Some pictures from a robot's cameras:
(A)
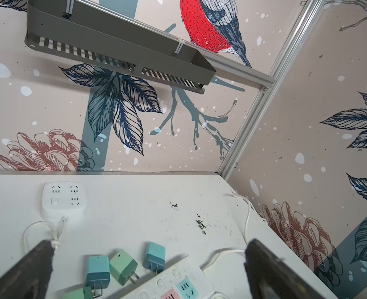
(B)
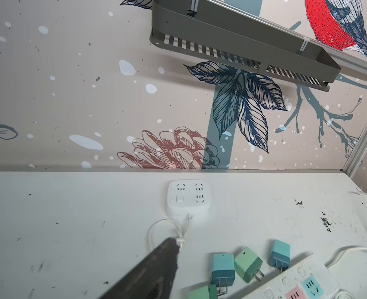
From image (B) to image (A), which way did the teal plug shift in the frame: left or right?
left

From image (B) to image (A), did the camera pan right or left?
right

